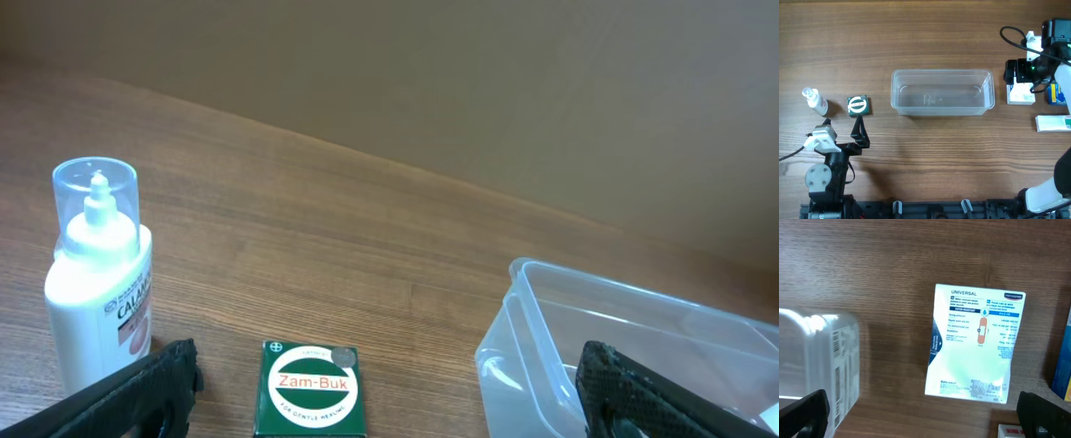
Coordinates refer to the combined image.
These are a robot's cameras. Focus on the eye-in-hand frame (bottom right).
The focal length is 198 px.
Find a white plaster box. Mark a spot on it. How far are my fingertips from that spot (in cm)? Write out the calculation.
Where the fingertips would meet: at (927, 400), depth: about 9.5 cm
White plaster box: at (975, 343), depth: about 17.9 cm
Forward = object depth - fingertip depth = 17.9 - 9.5 = 8.4 cm
Right of the fingertips: about 4.3 cm
Down from the fingertips: about -2.1 cm
Distance = sqrt(forward^2 + right^2 + down^2) = sqrt(8.4^2 + 4.3^2 + (-2.1)^2) = 9.7 cm
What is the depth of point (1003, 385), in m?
0.186
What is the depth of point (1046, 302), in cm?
21.0
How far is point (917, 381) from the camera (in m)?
0.230
